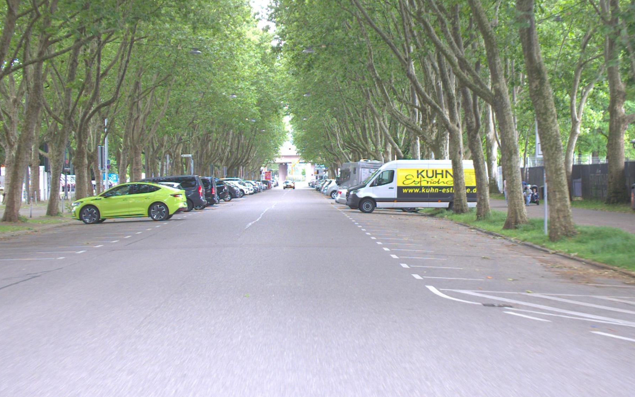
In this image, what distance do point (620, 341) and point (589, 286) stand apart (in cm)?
797

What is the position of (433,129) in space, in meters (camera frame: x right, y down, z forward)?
(6.58, -3.90, 68.90)

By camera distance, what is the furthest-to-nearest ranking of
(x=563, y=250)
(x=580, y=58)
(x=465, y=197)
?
(x=580, y=58) > (x=465, y=197) > (x=563, y=250)

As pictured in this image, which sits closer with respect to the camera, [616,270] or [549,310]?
[549,310]

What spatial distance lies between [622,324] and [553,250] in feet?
56.3

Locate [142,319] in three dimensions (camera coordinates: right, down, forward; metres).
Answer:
(-1.94, 1.33, 13.42)

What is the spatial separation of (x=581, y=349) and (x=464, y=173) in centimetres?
4301

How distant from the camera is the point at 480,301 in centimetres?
1657

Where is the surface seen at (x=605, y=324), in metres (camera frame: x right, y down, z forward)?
(3.37, 1.46, 14.19)

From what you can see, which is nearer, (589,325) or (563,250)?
(589,325)

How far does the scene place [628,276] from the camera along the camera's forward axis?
23350 millimetres

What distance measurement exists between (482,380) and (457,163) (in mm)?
49240

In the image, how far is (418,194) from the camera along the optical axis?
2291 inches

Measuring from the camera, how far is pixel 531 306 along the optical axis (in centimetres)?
1618

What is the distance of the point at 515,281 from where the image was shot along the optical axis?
67.5ft

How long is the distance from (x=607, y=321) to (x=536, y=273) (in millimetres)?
8200

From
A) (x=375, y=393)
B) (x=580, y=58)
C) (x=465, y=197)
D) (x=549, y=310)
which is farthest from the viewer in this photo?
(x=580, y=58)

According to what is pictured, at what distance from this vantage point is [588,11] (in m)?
67.8

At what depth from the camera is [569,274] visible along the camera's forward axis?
2301 cm

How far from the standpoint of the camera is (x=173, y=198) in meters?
48.4

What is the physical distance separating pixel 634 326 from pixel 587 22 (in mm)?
61197

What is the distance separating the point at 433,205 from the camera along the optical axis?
2293 inches
